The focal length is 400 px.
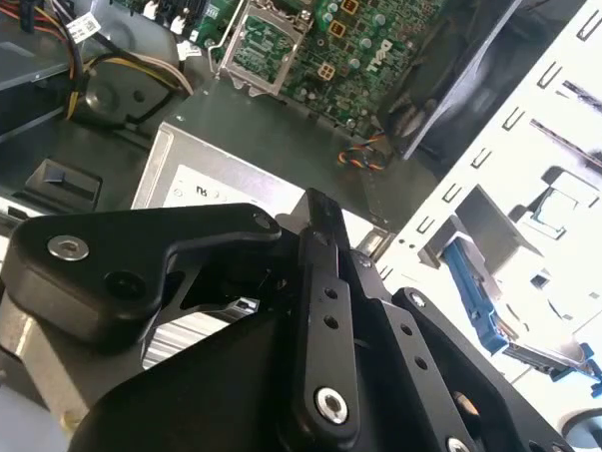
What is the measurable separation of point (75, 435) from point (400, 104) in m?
0.245

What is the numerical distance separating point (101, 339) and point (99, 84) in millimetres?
338

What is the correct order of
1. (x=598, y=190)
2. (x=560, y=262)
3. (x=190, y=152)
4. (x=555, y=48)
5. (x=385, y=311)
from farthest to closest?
(x=560, y=262)
(x=598, y=190)
(x=190, y=152)
(x=555, y=48)
(x=385, y=311)

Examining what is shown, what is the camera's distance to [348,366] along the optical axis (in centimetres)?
7.1

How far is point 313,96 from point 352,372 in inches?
11.22

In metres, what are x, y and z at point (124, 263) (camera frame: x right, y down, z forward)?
(-0.033, 0.007, 0.074)

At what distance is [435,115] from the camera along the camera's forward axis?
0.644 feet

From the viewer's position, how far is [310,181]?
0.235 metres

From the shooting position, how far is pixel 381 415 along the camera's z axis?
2.89 inches

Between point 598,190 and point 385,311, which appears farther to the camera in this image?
point 598,190

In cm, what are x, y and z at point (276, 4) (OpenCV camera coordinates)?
(-1.9, -16.7, 29.5)

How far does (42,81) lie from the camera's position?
0.855ft

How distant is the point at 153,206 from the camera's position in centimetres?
22.8

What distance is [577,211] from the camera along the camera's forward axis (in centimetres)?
38.5

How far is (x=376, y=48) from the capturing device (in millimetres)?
311

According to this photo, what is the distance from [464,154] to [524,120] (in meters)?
0.030

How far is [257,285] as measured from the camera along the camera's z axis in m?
0.112

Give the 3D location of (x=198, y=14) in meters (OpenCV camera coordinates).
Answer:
(-0.078, -0.161, 0.297)

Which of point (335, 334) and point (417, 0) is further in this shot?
point (417, 0)

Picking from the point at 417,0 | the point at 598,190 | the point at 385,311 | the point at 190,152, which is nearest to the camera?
the point at 385,311

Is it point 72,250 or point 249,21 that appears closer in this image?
point 72,250

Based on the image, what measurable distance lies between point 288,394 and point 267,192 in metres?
0.165

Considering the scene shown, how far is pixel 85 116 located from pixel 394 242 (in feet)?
0.978
